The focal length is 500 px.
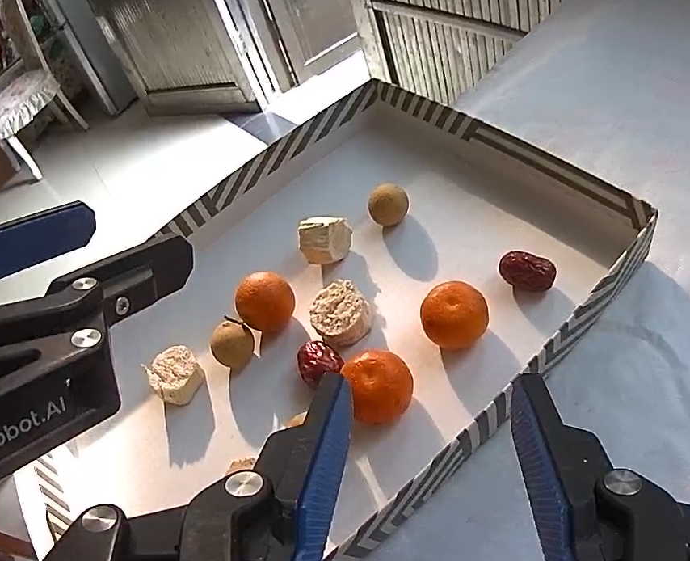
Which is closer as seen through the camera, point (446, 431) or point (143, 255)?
point (143, 255)

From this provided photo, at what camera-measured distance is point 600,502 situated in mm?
69

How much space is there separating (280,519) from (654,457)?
0.175m

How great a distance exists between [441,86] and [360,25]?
0.266 metres

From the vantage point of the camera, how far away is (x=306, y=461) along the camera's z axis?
0.292 ft

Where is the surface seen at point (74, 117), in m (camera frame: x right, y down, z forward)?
(-1.596, -0.901, 2.474)

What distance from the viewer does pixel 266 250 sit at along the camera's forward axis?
0.313 m

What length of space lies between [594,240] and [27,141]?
3.361m

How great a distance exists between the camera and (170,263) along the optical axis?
0.495ft

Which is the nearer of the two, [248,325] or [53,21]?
[248,325]

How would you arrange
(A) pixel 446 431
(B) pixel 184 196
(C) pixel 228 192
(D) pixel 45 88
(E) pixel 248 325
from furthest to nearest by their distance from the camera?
(D) pixel 45 88 > (B) pixel 184 196 > (C) pixel 228 192 > (E) pixel 248 325 > (A) pixel 446 431

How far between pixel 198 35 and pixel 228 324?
1.856 metres

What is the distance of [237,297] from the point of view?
260 millimetres

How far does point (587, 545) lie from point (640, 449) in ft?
0.487

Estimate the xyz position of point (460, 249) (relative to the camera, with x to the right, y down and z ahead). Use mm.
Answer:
(63, -17, 270)

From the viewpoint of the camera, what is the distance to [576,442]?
0.085 metres

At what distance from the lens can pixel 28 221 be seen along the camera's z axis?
0.158 meters

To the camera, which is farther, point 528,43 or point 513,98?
point 528,43

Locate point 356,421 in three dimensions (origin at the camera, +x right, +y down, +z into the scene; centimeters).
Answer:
(0.4, 6.6, 22.9)

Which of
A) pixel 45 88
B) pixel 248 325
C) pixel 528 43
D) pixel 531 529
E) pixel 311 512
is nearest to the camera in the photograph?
pixel 311 512

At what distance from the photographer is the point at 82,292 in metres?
0.113

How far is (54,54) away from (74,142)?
1.863 ft

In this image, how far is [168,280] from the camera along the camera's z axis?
15.2cm
